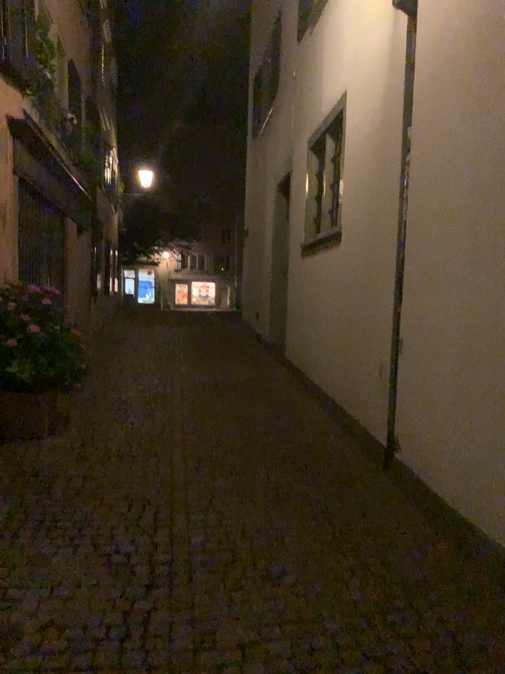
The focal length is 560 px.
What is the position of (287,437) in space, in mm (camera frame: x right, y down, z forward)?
(306, 933, 4867)

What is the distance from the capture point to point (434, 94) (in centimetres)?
344

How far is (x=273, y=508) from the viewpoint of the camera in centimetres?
355

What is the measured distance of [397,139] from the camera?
4035 millimetres

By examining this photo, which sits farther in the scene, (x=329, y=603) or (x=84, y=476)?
(x=84, y=476)

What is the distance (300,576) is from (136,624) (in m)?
0.81

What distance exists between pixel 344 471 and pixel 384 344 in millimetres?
976

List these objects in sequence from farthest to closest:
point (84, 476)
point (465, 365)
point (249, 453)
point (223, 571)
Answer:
point (249, 453) > point (84, 476) > point (465, 365) > point (223, 571)

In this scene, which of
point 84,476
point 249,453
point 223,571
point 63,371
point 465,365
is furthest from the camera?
point 63,371

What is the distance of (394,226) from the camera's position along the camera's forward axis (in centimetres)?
411

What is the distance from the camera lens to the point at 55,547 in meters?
2.99

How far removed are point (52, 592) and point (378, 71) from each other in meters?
4.17

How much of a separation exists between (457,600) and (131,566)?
158 centimetres

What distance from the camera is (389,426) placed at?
4039 millimetres

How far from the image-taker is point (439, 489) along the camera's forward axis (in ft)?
10.7

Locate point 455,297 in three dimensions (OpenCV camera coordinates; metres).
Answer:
(1.15, -0.18, 3.15)

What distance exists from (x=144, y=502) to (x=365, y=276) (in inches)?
96.9

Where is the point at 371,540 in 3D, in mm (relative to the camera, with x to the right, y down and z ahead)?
(666, 1170, 3123)

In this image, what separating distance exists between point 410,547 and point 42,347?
3.23 meters

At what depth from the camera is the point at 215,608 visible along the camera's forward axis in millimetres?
2531

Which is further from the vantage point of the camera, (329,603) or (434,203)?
(434,203)

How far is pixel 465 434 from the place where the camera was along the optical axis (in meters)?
2.98
